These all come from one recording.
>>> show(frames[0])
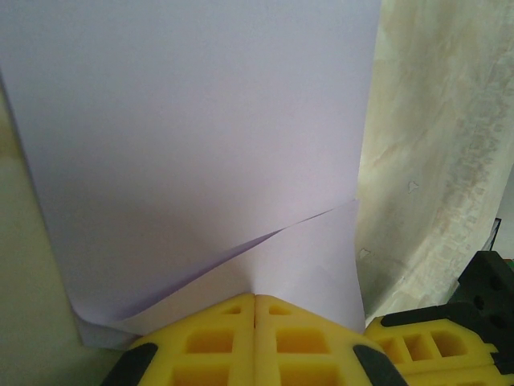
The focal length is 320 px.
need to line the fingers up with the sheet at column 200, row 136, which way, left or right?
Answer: left
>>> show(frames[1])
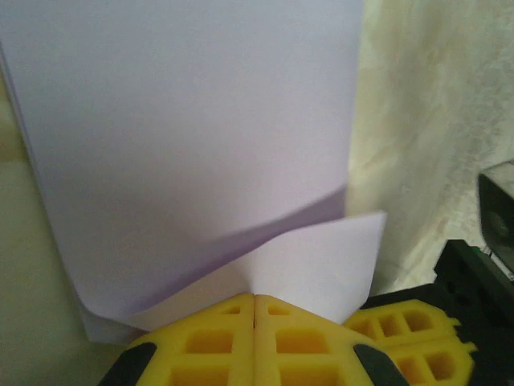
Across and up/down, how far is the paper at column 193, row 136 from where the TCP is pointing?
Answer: 0.014 meters left and 0.053 meters up
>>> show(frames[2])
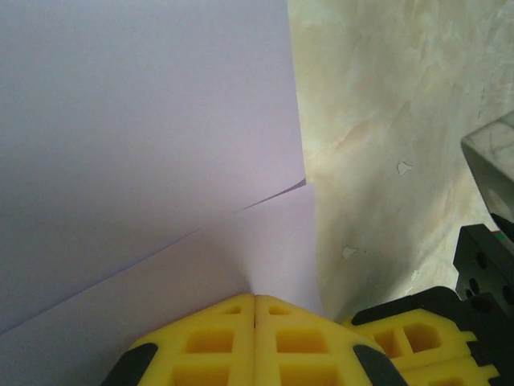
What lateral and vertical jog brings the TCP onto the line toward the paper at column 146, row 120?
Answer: 0.023 meters left and 0.057 meters up
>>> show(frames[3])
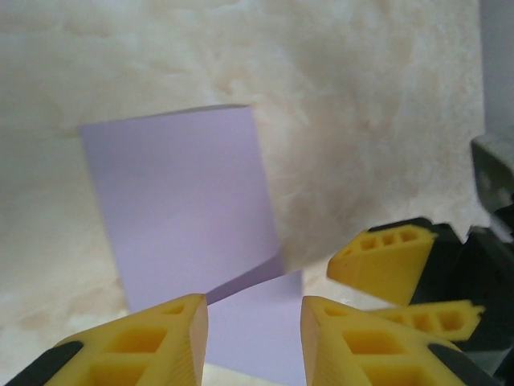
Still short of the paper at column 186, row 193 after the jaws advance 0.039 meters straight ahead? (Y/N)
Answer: Y
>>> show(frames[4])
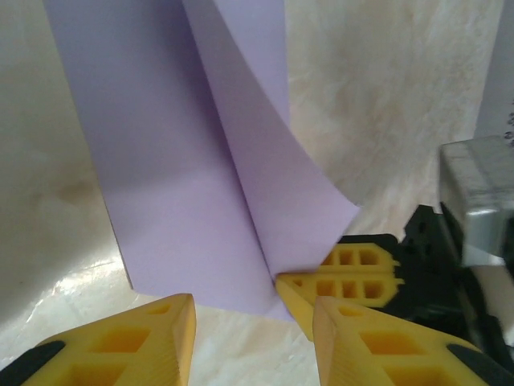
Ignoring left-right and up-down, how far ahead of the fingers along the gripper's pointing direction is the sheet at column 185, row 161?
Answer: approx. 0.046 meters
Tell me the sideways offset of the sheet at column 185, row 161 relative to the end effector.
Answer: 0.027 meters left
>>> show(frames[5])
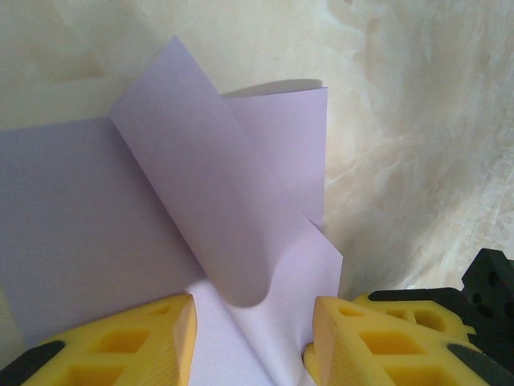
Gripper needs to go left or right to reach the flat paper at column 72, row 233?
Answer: left
